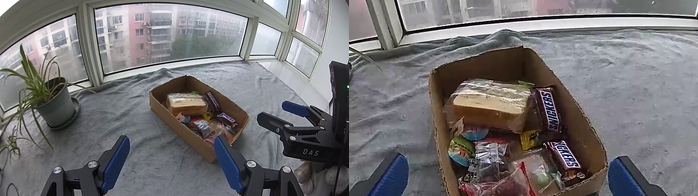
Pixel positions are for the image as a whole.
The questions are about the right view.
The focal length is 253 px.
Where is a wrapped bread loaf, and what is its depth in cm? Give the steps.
Position in the image: (491, 106)
Opposite edges: (451, 95), (530, 110)
Span in pixels = √((530 - 451)² + (110 - 95)²) = 80 px
True span ≈ 11.4 cm
Depth = focal length × true span / span in pixels = 253 × 11.4 / 80 = 36.1 cm
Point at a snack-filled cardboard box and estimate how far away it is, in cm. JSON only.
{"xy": [587, 122], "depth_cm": 28.3}
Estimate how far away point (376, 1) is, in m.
0.48
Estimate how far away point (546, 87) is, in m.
0.34
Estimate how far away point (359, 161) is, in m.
0.33
